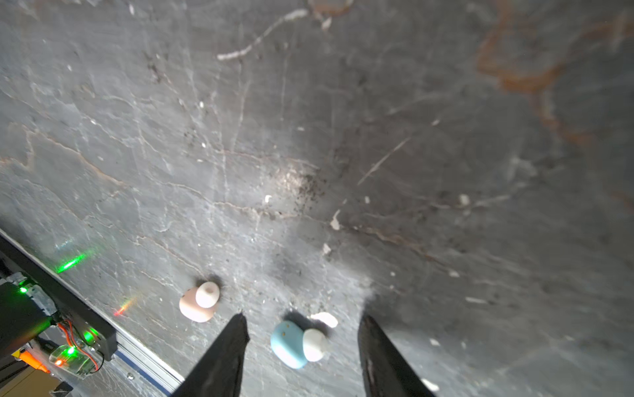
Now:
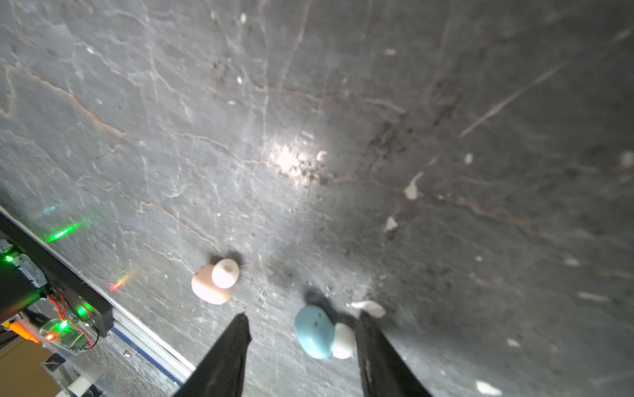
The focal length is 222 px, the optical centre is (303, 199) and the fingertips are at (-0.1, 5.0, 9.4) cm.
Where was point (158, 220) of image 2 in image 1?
[152, 251]
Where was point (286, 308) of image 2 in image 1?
[261, 323]
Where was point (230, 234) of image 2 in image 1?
[209, 260]
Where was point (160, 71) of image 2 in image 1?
[146, 137]
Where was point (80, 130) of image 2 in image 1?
[86, 179]
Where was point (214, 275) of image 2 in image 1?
[197, 297]
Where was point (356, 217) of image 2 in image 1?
[301, 244]
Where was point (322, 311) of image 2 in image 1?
[291, 323]
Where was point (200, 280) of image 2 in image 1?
[186, 302]
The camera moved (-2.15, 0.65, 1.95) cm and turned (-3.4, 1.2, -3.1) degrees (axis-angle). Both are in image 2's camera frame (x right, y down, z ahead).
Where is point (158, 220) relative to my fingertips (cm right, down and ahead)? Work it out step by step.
In image 1: (152, 251)
Lens distortion: small
Without the rotation = (152, 251) rotated by (3.4, -1.2, 3.1) degrees = (145, 230)
Parallax in x = 145 - 158 = -13 px
Pixels from centre = 145 - 303 = -158 px
Depth = (focal length * move right - pixels from centre * move ahead) / parallax = (222 * (-2.15) - (-158) * 1.95) / (-13) = (-477.3 - (-308.1)) / (-13) = -169.2 / (-13) = 13.0 cm
Right of the camera = (x - centre x) * depth / focal length = (158 - 303) * 13.0 / 222 = -8.5 cm
Down from the camera = (y - centre y) * depth / focal length = (220 - 199) * 13.0 / 222 = 1.2 cm
From the fingertips = (right, down, depth) - fingertips = (-8.5, 1.2, 13.0) - (-0.1, 5.0, 9.4) = (-8.4, -3.8, 3.6) cm
Between the fingers? no
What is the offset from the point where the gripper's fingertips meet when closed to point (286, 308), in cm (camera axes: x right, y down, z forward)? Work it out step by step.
In image 1: (261, 323)
Lens distortion: small
Without the rotation = (261, 323) rotated by (3.4, -1.2, 3.1) degrees = (251, 304)
Parallax in x = 251 - 286 = -35 px
Pixels from centre = 251 - 303 = -52 px
Depth = (focal length * move right - pixels from centre * move ahead) / parallax = (222 * (-2.15) - (-52) * 1.95) / (-35) = (-477.3 - (-101.4)) / (-35) = -375.9 / (-35) = 10.7 cm
Right of the camera: about -0.8 cm
Down from the camera: about 4.9 cm
From the fingertips = (right, down, depth) - fingertips = (-0.8, 4.9, 10.7) - (-0.1, 5.0, 9.4) = (-0.7, -0.1, 1.3) cm
Between the fingers? maybe
